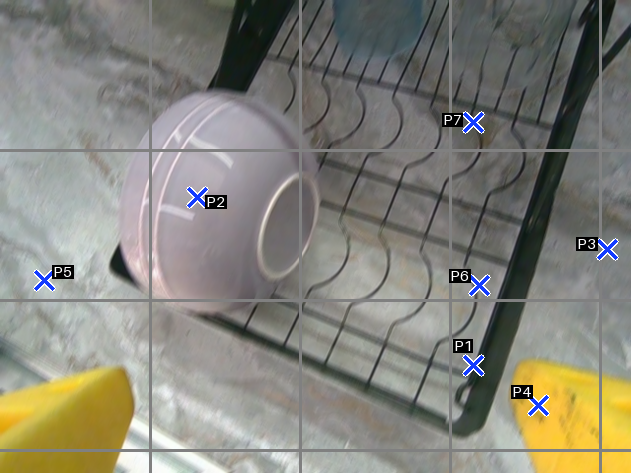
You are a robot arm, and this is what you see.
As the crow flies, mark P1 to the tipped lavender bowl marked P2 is 24.3 cm.
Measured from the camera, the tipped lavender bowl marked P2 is 20.2 cm away.
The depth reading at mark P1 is 30.1 cm.
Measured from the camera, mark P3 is 30.8 cm away.
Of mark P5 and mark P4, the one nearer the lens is mark P4.
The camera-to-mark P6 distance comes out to 31.7 cm.
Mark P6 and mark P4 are 24.8 cm apart.
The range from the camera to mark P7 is 35.6 cm.
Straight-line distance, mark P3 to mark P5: 51.6 cm.
